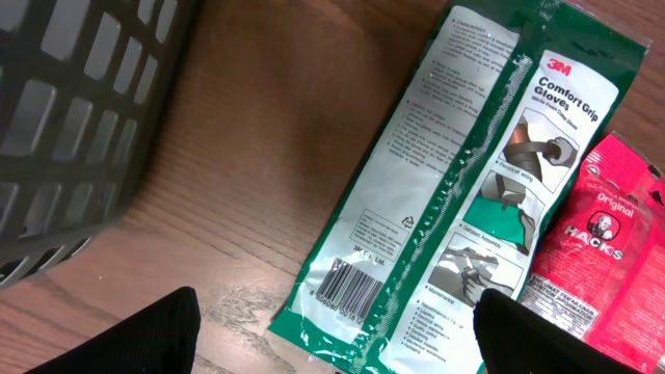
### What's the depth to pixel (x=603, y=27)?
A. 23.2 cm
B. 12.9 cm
A

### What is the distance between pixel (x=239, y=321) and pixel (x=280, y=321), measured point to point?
3.0 cm

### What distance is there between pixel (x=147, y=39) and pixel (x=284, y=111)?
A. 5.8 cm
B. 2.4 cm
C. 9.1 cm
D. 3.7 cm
C

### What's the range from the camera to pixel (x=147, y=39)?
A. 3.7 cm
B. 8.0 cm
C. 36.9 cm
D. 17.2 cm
D

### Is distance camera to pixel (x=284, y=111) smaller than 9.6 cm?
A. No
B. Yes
A

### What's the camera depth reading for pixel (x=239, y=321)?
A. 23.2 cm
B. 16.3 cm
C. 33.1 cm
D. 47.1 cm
A

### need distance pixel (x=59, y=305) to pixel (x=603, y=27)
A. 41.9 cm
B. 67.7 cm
A

